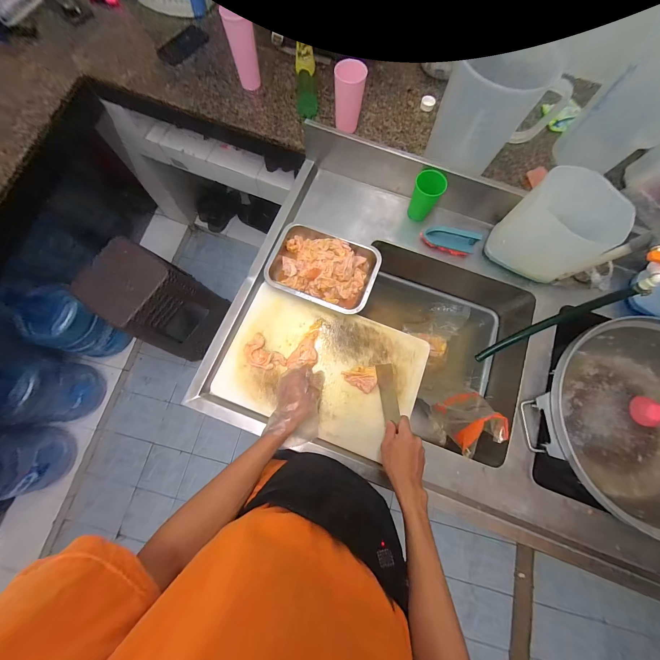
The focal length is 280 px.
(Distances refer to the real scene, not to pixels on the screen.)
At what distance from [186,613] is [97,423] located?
4.821 ft

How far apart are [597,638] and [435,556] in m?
1.593

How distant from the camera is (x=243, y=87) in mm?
826

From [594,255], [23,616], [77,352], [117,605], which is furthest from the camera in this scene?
[77,352]

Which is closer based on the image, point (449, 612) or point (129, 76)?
point (449, 612)

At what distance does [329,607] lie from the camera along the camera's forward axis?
286mm

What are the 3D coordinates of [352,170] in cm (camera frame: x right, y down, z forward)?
(6.5, -45.2, 79.1)

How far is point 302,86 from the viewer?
764 millimetres

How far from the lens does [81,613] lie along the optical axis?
218mm

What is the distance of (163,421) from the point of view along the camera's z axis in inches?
54.91

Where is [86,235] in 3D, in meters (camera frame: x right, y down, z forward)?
(-1.127, -0.435, 1.289)

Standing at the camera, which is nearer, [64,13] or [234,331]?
[234,331]

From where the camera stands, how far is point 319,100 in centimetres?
81.4

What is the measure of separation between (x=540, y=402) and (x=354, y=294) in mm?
496

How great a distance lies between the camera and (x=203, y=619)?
0.228 meters

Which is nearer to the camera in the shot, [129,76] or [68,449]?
[129,76]

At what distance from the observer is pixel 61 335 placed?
116.5 centimetres

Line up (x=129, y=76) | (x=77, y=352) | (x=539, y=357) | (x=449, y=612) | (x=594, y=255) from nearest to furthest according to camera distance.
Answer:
(x=449, y=612), (x=594, y=255), (x=539, y=357), (x=129, y=76), (x=77, y=352)

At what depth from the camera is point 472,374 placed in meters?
0.835

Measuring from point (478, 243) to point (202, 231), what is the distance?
57.77 inches

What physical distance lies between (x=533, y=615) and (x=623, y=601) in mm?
363

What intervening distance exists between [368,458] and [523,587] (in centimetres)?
138.9

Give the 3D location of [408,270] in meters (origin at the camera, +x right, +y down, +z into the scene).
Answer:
(0.261, -0.198, 0.928)
